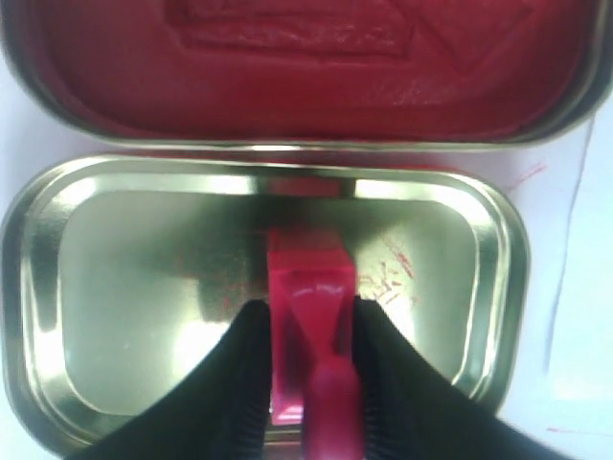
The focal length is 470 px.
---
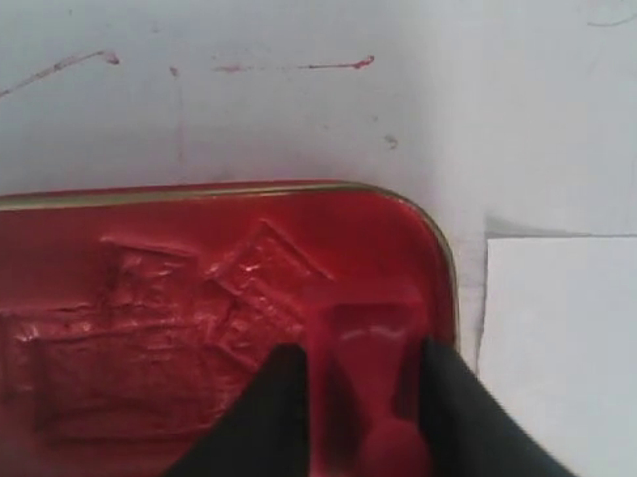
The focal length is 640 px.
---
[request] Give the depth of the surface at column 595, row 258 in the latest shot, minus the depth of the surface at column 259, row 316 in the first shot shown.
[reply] 0.073 m
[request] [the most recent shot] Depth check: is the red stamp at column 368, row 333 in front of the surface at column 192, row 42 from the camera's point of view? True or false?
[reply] True
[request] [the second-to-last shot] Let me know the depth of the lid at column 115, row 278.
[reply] 0.131 m
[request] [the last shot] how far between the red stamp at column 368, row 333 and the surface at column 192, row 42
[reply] 0.093 m
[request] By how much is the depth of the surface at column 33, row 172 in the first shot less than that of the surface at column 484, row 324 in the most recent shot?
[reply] 0.054 m
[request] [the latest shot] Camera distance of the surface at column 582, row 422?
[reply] 0.183 m
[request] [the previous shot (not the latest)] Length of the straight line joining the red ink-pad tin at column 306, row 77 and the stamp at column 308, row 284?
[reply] 0.050 m
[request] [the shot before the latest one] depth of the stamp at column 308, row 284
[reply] 0.111 m
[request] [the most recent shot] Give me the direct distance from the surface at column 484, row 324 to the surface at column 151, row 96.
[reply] 0.108 m
